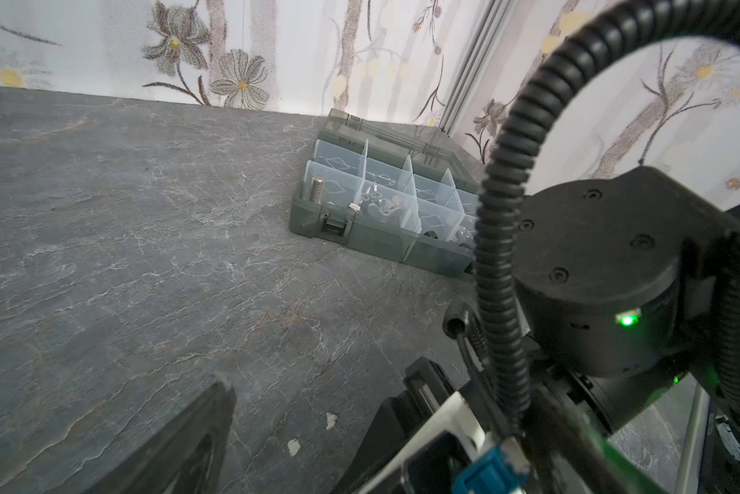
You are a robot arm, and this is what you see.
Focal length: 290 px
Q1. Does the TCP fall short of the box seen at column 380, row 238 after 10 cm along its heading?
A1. Yep.

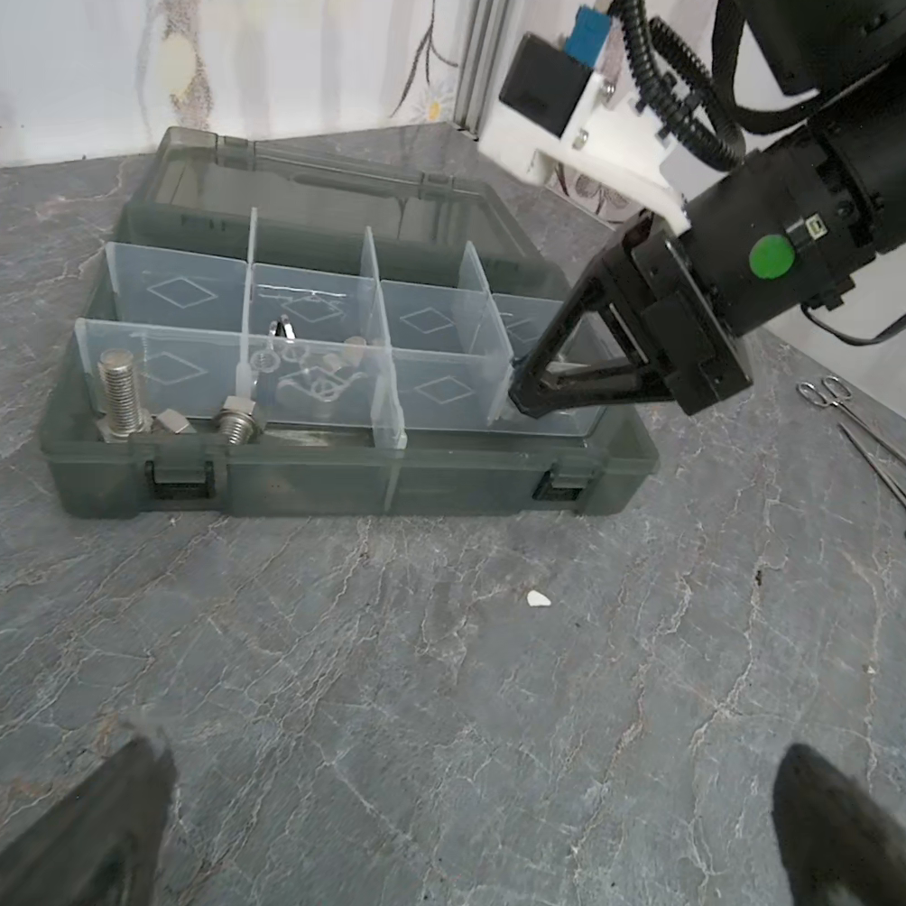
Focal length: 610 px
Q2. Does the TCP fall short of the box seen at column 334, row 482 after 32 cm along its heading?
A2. Nope.

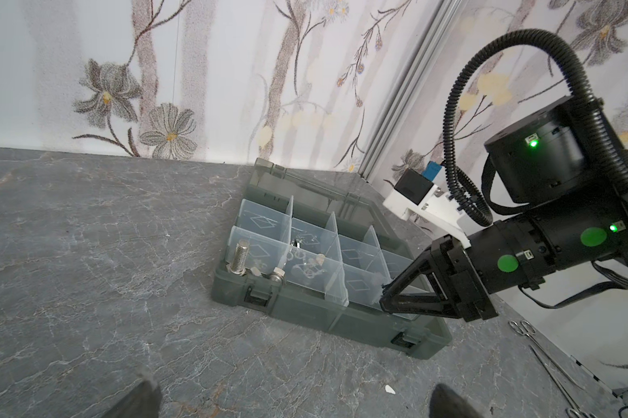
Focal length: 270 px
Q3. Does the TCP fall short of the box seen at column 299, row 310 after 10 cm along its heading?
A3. Yep.

